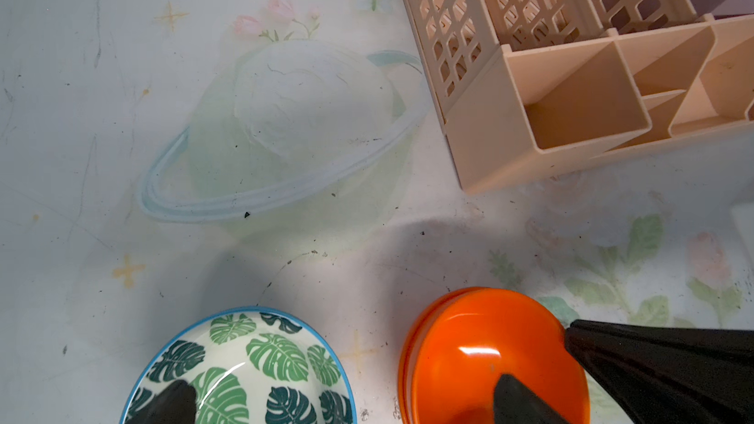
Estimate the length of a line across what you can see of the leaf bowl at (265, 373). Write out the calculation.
Actual size: about 11.2 cm
Edge pixels: (135, 384), (349, 384)
Size in pixels = 349 - 135 = 214 px
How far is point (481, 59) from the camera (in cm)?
21.3
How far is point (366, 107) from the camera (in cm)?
28.3
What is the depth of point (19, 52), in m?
0.26
